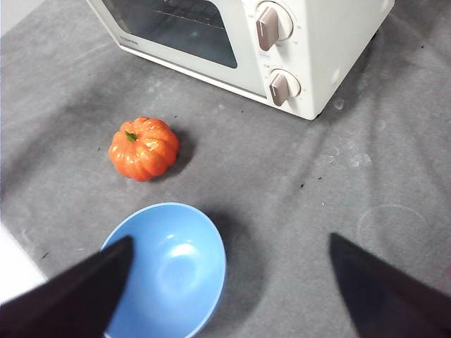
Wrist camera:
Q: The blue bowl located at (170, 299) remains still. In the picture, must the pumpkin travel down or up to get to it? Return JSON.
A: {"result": "down"}
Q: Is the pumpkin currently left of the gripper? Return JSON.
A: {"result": true}
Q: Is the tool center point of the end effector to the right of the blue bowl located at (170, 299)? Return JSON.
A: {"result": true}
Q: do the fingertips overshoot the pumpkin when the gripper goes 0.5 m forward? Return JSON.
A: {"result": true}
